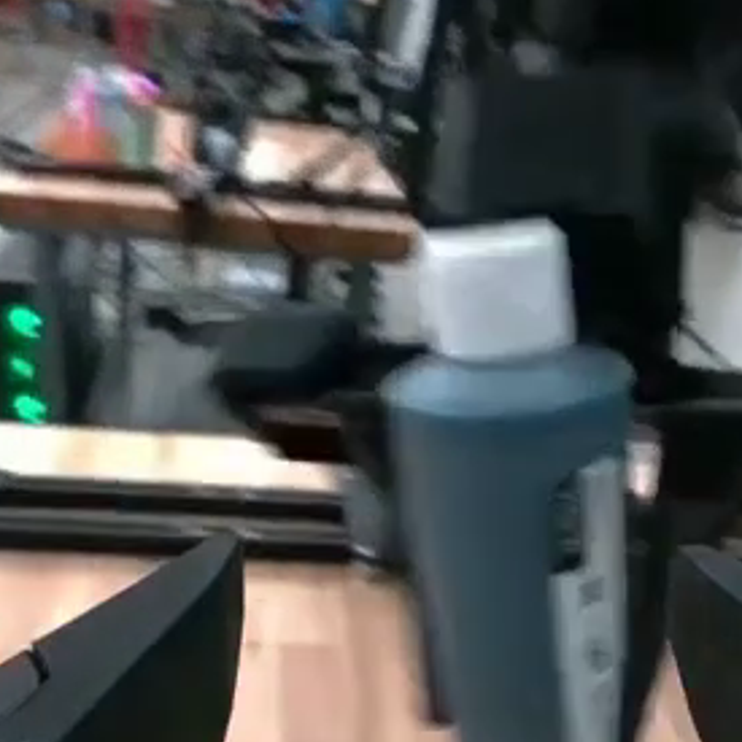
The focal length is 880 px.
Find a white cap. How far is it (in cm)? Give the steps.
Location: (492, 276)
Opposite edges: (423, 300), (567, 284)
Apparent span = √((567 − 423)² + (300 − 284)²) = 145 px
Physical span ≈ 2.9 cm
Depth = focal length × physical span / apparent span = 880 × 2.9 / 145 = 17.6 cm
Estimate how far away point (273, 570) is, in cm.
64.3
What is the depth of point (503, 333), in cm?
17.3
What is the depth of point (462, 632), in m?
0.185
